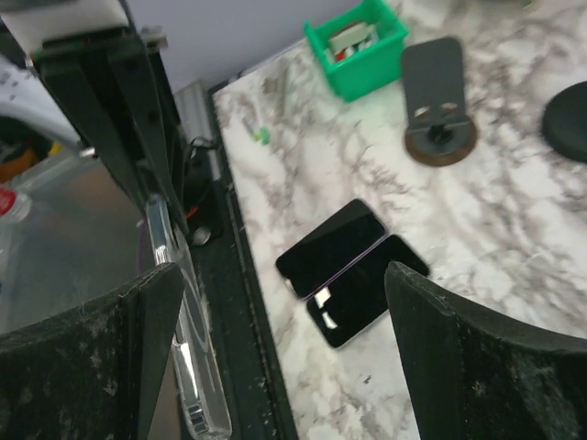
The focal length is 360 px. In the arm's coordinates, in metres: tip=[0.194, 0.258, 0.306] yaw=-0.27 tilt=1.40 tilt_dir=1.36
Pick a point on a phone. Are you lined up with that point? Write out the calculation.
Phone: at (341, 240)
Going straight down, the gripper lands at: (384, 365)
Error right in the image ≈ -0.033 m
Error up in the image ≈ 0.152 m
Image right, in the arm's axes = (cos(yaw), sin(yaw)) = (cos(-0.27), sin(-0.27)) = (0.964, -0.267)
Image up, in the arm's axes = (-sin(yaw), cos(yaw)) = (0.267, 0.964)
Move = error right × image right + error up × image up = -0.033 × (0.964, -0.267) + 0.152 × (0.267, 0.964) = (0.009, 0.155) m
Target = tip + move = (0.194, 0.258) + (0.009, 0.155) = (0.203, 0.413) m
Distance to move = √(0.009² + 0.155²) = 0.155 m
Lined up (within 0.02 m)? 0.155 ≥ 0.02, so no
